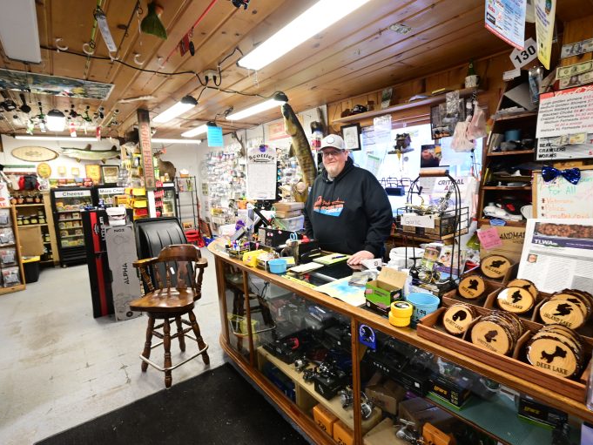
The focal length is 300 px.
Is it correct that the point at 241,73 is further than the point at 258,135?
No

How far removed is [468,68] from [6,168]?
30.6 feet

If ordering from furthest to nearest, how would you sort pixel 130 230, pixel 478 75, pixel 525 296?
pixel 130 230 > pixel 478 75 > pixel 525 296

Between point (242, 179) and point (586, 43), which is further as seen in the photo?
point (242, 179)

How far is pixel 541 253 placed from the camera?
1.15 m

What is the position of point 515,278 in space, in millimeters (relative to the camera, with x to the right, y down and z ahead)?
(911, 231, 1227)

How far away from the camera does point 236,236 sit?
8.68 feet

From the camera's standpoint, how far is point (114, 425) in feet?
6.99

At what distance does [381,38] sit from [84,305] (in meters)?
4.97

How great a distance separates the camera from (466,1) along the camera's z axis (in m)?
2.04

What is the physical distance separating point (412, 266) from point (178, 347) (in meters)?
2.61

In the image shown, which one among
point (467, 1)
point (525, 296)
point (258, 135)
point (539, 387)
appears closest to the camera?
point (539, 387)

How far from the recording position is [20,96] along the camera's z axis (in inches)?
164

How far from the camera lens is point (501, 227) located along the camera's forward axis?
1.30 meters

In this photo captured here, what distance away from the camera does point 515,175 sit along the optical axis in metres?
2.59

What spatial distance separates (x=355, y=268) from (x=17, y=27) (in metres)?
2.95

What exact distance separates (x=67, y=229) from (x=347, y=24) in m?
7.27

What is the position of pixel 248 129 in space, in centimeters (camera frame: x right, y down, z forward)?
(-106, -207, 676)

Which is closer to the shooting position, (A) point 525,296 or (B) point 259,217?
(A) point 525,296

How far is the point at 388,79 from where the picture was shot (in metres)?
3.65

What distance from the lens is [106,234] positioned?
3.70 metres

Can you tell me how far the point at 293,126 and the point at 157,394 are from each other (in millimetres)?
3373

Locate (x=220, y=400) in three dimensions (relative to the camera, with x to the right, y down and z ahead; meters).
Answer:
(-0.57, 1.35, 2.32)
